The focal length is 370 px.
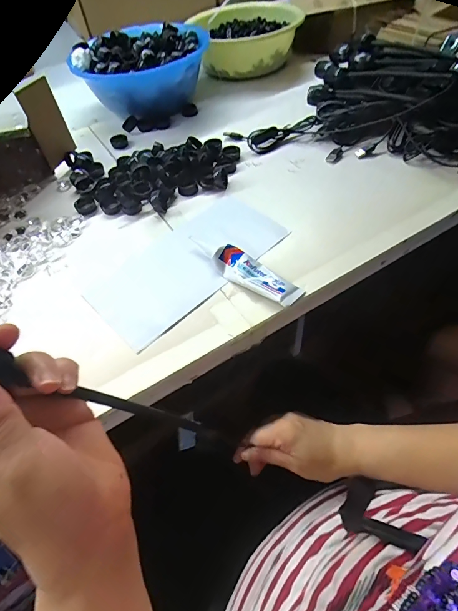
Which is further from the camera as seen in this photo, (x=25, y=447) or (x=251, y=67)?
(x=251, y=67)

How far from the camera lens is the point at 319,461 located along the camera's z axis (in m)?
0.369

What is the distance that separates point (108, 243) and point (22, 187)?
20.6 centimetres

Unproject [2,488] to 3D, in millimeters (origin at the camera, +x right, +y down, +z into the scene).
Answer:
(-99, 79, 160)

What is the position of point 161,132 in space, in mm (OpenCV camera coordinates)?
(-118, -302, 643)

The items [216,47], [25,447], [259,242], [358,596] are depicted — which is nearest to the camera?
[25,447]

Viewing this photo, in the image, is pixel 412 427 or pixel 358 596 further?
pixel 412 427

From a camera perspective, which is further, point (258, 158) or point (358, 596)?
point (258, 158)

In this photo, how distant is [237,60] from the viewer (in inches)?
27.68

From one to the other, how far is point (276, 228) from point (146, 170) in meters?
0.208

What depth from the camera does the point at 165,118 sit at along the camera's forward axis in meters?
0.646

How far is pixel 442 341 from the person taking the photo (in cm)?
69.6

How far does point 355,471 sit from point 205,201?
380 mm

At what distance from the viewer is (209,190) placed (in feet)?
1.715

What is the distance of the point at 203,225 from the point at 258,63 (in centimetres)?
42.9

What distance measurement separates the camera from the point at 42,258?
46.5cm

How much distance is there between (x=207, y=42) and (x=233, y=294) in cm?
49.8

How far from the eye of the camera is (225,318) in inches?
15.35

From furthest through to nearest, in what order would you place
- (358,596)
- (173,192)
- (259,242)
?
(173,192), (259,242), (358,596)

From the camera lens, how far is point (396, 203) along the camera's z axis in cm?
51.6

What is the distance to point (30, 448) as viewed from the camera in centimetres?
16.9

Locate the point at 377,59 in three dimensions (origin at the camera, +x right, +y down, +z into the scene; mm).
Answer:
(248, -412, 616)

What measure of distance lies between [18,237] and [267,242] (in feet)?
1.068
